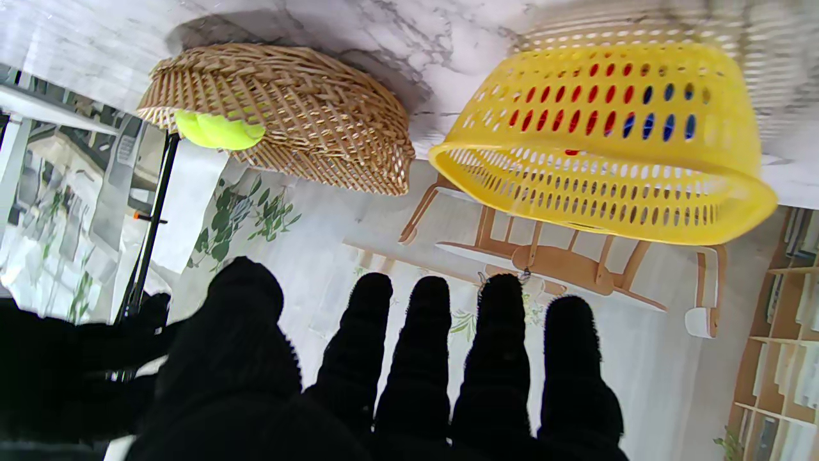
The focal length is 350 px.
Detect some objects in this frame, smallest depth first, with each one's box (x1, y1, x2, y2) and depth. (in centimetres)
1. yellow plastic basket: [429, 44, 777, 245]; 13.6 cm
2. brown wicker basket: [138, 44, 414, 195]; 25.6 cm
3. wooden shelf: [727, 218, 819, 461]; 54.3 cm
4. wooden chair: [685, 245, 728, 338]; 58.6 cm
5. wooden chair: [512, 222, 667, 312]; 63.4 cm
6. wooden chair: [436, 206, 567, 295]; 67.9 cm
7. wooden chair: [399, 174, 472, 245]; 77.7 cm
8. black metal stand: [116, 133, 180, 322]; 117.5 cm

